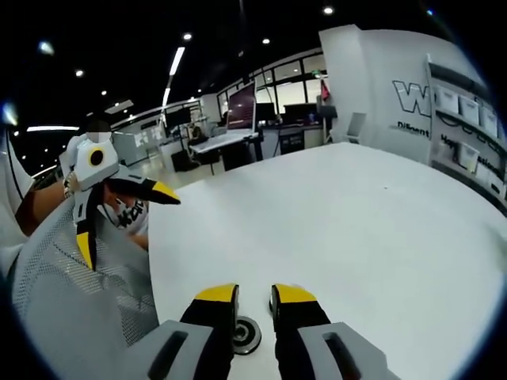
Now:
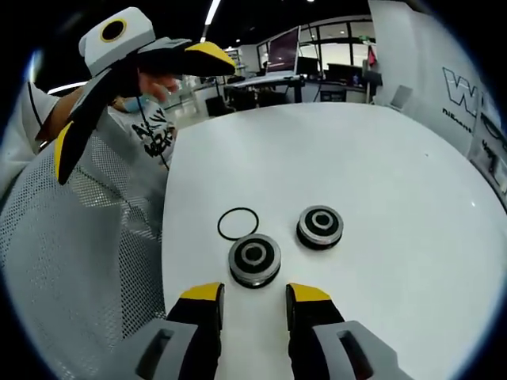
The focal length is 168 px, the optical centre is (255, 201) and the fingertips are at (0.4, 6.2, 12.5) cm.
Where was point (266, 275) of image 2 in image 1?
[252, 346]
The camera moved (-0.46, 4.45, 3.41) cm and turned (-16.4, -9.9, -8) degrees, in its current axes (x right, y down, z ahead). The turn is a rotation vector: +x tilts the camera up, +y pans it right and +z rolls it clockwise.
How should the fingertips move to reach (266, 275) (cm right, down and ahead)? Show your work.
Same point in image 1: (252, 346)
Lens distortion: too large to triangulate
Depth by eye: about 11.5 cm
Right of the camera: about 0.8 cm
Down from the camera: about 5.5 cm
From the fingertips = (right, down, depth) - fingertips = (0.8, 5.5, 11.5) - (0.4, 6.2, 12.5) = (0.4, -0.7, -1.0) cm
If I closed now, would that point be between the fingertips? yes
